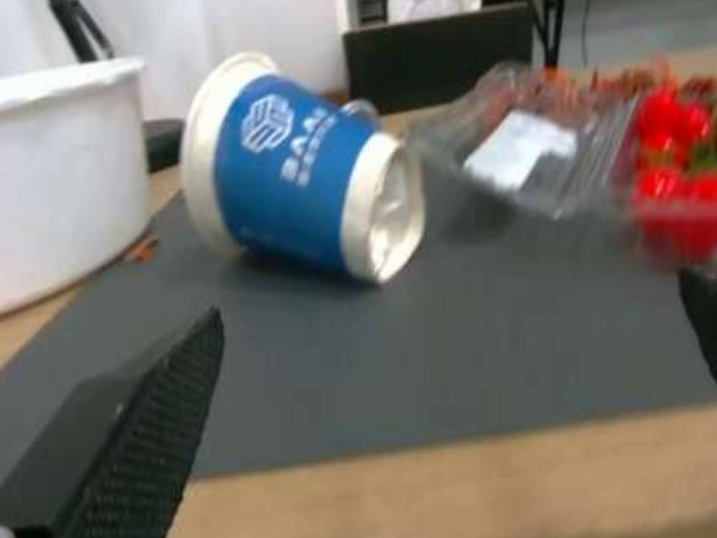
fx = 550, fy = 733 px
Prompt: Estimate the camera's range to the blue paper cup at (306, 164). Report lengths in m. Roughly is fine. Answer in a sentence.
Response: Judging by eye, the blue paper cup at (306, 164) is 0.28 m from the camera.

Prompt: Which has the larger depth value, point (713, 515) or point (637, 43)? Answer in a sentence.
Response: Between point (713, 515) and point (637, 43), the one lying at greater depth is point (637, 43).

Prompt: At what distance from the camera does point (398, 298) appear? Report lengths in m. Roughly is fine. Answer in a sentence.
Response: The range from the camera to point (398, 298) is 0.27 m.

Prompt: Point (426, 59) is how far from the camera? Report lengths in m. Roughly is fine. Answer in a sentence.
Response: Along the camera's viewing axis, point (426, 59) is 0.65 m out.

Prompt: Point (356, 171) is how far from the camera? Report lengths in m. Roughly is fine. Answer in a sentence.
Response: The estimated depth of point (356, 171) from the camera is 0.27 m.

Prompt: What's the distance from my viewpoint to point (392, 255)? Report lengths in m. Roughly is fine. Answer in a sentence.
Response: The camera sees point (392, 255) at a depth of 0.29 m.

